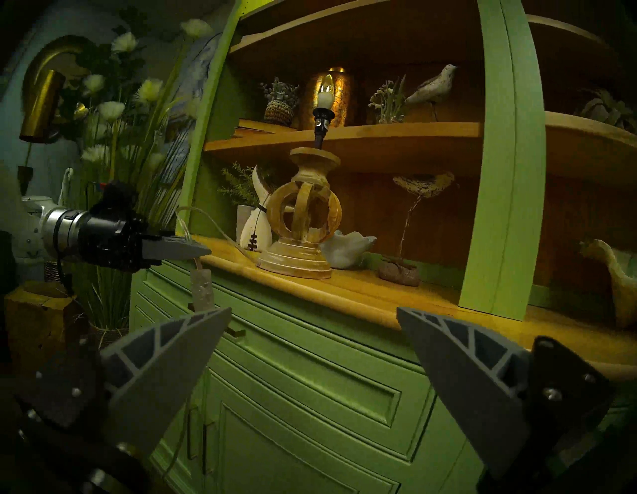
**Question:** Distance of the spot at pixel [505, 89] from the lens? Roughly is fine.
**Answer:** About 34 cm

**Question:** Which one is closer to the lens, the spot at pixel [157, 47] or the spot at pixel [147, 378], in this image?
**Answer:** The spot at pixel [147, 378]

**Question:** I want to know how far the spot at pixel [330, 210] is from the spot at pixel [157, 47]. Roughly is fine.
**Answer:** About 253 cm

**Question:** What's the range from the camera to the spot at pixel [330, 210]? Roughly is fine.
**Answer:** About 42 cm

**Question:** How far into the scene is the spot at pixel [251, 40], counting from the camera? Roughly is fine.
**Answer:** About 72 cm

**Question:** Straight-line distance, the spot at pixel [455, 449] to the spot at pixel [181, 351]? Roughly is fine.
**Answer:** About 34 cm

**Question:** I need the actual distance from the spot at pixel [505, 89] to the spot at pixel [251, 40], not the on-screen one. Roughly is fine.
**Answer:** About 78 cm

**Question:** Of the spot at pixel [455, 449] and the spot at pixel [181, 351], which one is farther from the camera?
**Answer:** The spot at pixel [455, 449]

